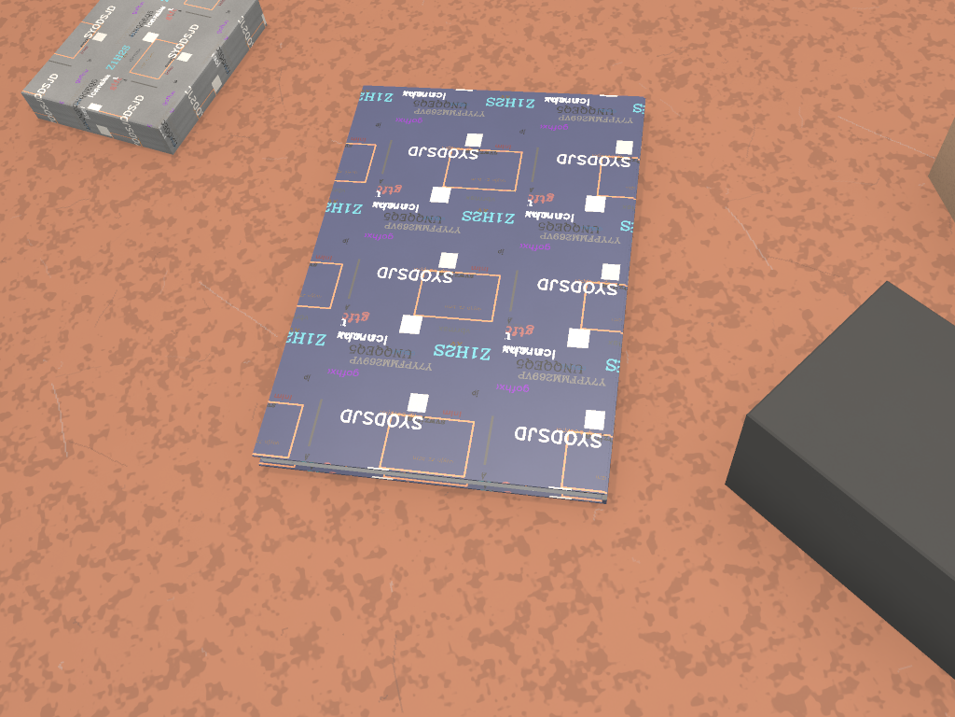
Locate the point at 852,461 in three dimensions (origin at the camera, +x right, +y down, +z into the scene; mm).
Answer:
(132, 36, 336)

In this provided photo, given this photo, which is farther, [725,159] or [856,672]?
[725,159]

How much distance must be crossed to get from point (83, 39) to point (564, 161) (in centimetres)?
30.0

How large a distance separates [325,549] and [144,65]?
311 millimetres

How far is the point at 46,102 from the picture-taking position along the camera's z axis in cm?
54.4

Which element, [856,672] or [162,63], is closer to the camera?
[856,672]

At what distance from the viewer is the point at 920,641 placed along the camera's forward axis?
359 mm

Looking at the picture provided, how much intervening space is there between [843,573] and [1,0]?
0.611 meters

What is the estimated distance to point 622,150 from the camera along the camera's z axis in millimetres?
492

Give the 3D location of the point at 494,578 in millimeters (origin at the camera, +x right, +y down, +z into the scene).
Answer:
(7, 91, 395)

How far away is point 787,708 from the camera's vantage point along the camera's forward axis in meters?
0.359

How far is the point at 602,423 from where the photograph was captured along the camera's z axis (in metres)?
0.414

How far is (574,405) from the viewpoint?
0.420 metres

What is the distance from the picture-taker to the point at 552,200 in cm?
48.0

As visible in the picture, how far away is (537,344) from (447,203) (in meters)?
0.097

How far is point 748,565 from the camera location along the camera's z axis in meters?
0.388

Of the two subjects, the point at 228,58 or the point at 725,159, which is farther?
the point at 228,58
